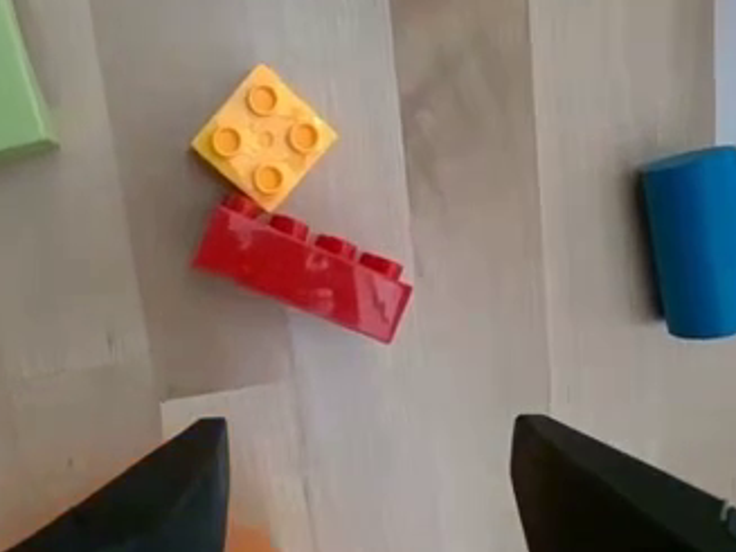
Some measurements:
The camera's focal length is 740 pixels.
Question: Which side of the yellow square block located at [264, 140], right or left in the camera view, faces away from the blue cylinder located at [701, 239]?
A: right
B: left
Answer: B: left

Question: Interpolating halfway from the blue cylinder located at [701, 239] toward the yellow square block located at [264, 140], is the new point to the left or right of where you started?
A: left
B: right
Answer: A: left

